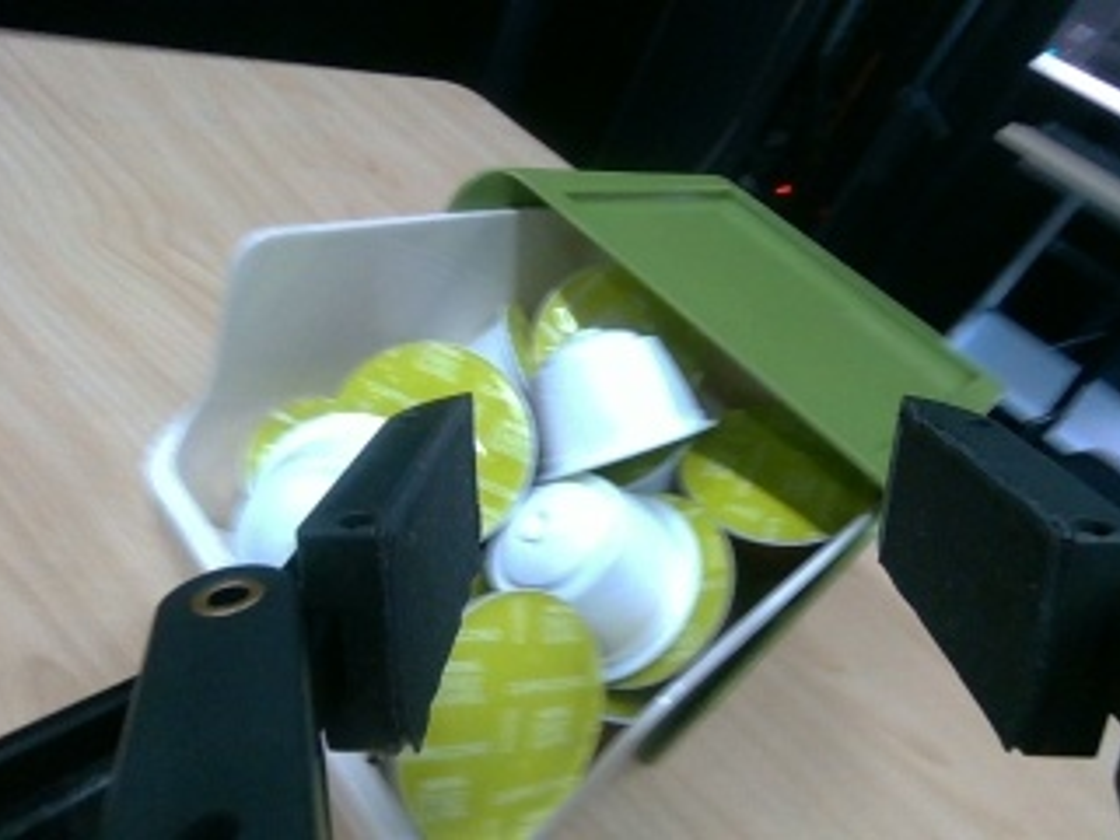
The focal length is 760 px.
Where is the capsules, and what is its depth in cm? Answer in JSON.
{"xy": [603, 393], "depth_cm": 19.2}
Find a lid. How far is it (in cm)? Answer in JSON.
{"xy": [743, 295], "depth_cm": 22.9}
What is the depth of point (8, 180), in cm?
32.4
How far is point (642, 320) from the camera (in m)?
0.23
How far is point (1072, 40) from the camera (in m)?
1.59
